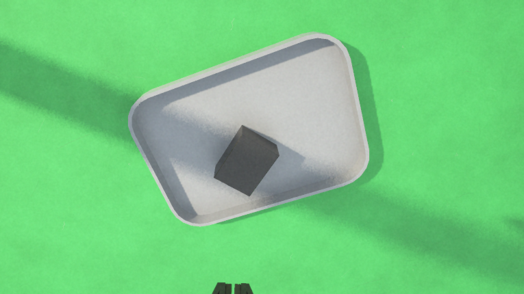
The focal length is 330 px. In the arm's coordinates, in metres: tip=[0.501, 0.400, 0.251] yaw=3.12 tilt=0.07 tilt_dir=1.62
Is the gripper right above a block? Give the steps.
Block: at (246, 161)
Spot straight below the gripper: (237, 99)
Error right in the picture ≈ 0.009 m
Error up in the picture ≈ -0.047 m
Picture right, in the arm's axes = (cos(yaw), sin(yaw)) = (cos(3.12), sin(3.12)) = (-1.000, 0.022)
Picture up, in the arm's axes = (-sin(yaw), cos(yaw)) = (-0.022, -1.000)
Move = error right × picture right + error up × picture up = 0.009 × (-1.000, 0.022) + (-0.047) × (-0.022, -1.000) = (-0.008, 0.047) m
New position = tip + move = (0.501, 0.400) + (-0.008, 0.047) = (0.493, 0.447) m
Distance to move = √((-0.008)² + 0.047²) = 0.048 m
Lined up (within 0.02 m)? 0.048 ≥ 0.02, so no
